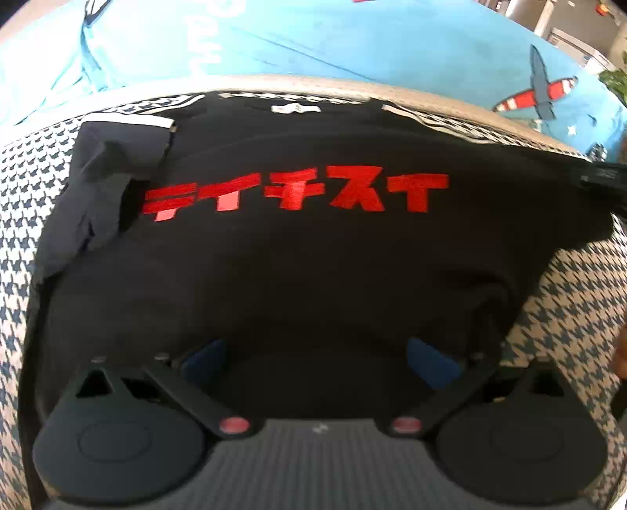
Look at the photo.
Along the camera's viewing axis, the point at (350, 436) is 2.2 inches out.
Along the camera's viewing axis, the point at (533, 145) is 12.8 inches out.
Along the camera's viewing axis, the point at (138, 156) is 7.3 inches out.
